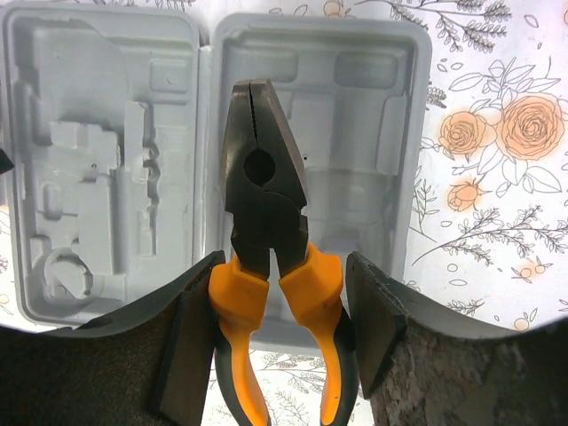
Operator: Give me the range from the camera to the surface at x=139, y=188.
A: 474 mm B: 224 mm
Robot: B
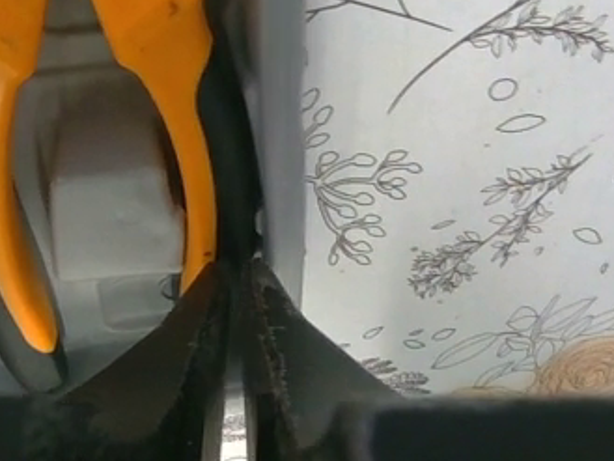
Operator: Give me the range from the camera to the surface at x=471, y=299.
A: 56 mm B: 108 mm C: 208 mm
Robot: C
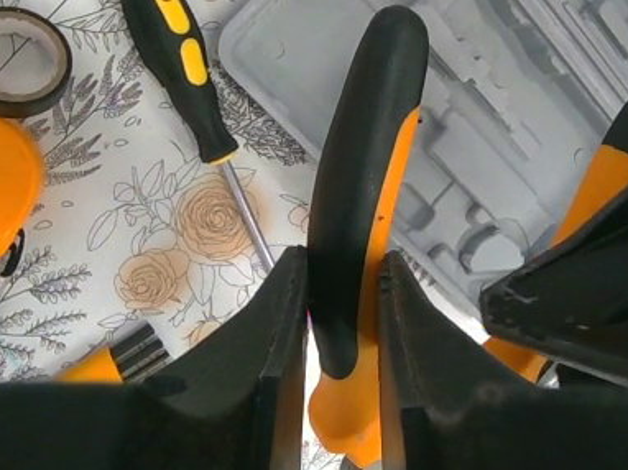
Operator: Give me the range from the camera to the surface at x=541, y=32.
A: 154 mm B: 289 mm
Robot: B
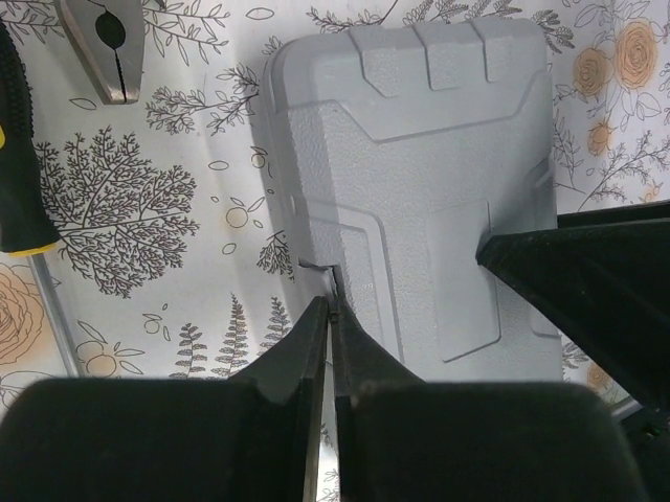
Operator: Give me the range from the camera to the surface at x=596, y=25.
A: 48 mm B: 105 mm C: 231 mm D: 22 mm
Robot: C
